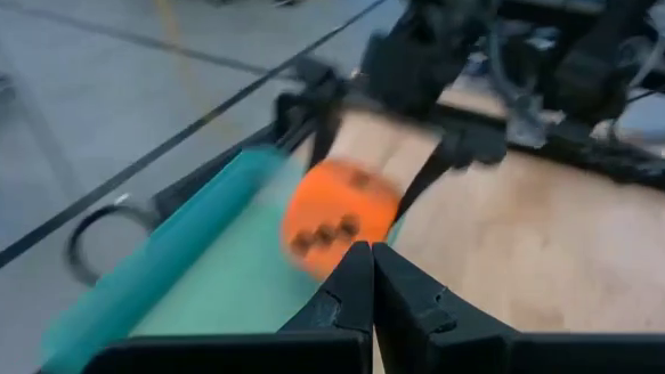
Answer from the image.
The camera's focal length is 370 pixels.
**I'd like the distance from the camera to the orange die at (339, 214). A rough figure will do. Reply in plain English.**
From where the picture was taken, the orange die at (339, 214) is about 27 cm away.

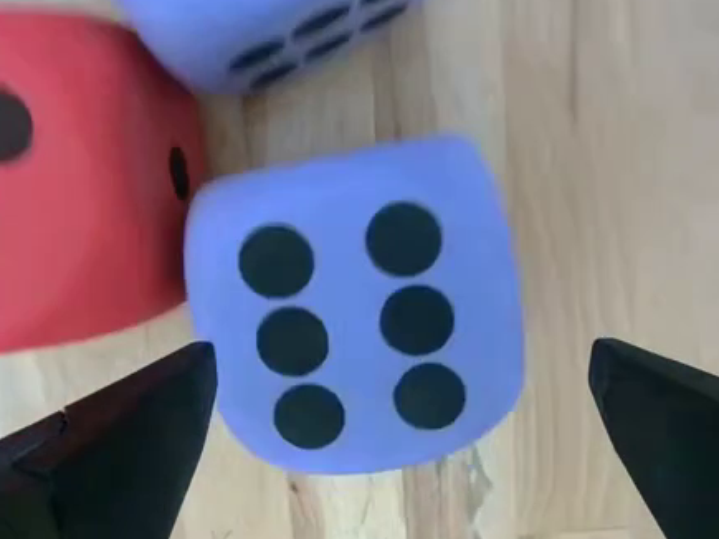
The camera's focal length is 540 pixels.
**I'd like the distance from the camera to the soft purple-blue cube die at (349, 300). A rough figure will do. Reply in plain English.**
From where the picture was taken, the soft purple-blue cube die at (349, 300) is about 12 cm away.

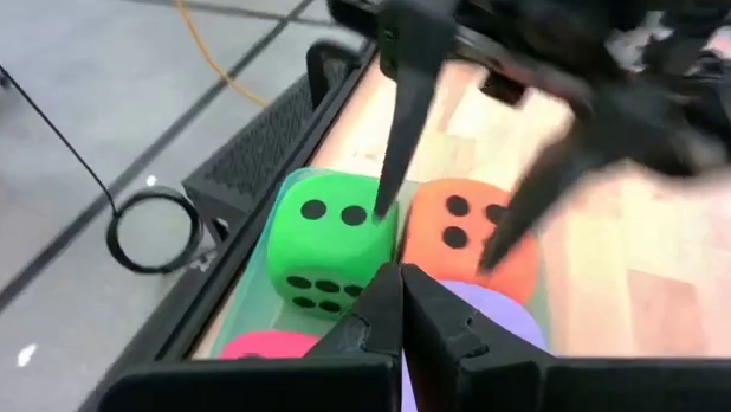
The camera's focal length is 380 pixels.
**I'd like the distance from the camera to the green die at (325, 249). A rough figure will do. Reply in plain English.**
From where the picture was taken, the green die at (325, 249) is about 22 cm away.

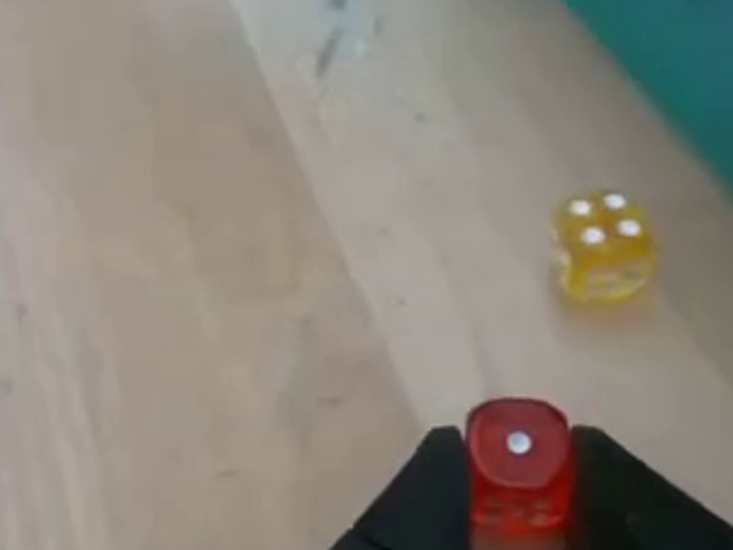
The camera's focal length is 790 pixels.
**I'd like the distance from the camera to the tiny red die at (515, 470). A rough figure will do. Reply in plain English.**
From where the picture was taken, the tiny red die at (515, 470) is about 10 cm away.

